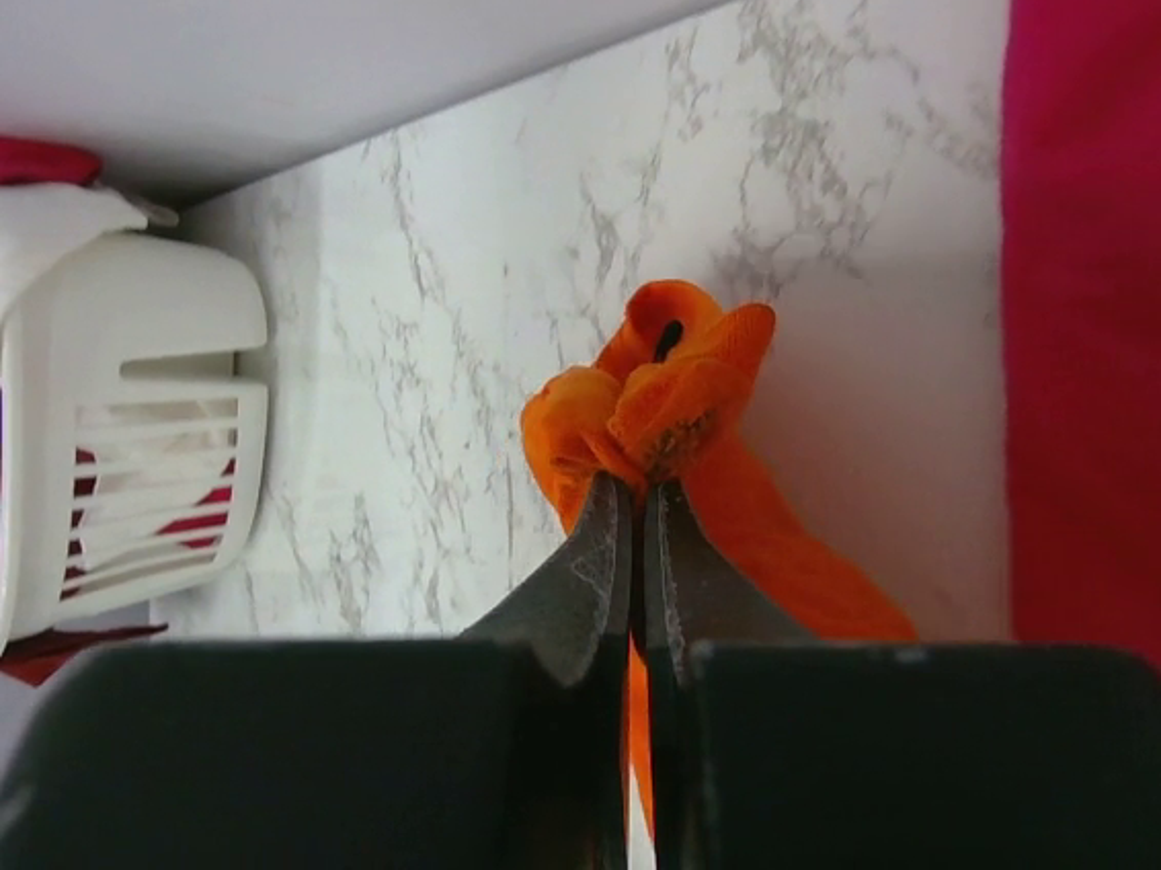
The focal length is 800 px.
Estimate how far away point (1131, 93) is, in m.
0.19
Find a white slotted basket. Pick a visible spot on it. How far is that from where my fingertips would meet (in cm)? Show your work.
Where the fingertips would meet: pixel (642, 491), depth ≈ 14.9 cm
White slotted basket: pixel (134, 433), depth ≈ 50.3 cm
Forward = object depth - fingertip depth = 50.3 - 14.9 = 35.4 cm
Right of the fingertips ≈ -32.7 cm
Down from the fingertips ≈ 1.4 cm
Straight-line distance = √(forward² + right² + down²) = √(35.4² + (-32.7)² + 1.4²) = 48.2 cm
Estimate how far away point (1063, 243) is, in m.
0.21
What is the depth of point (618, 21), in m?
0.33
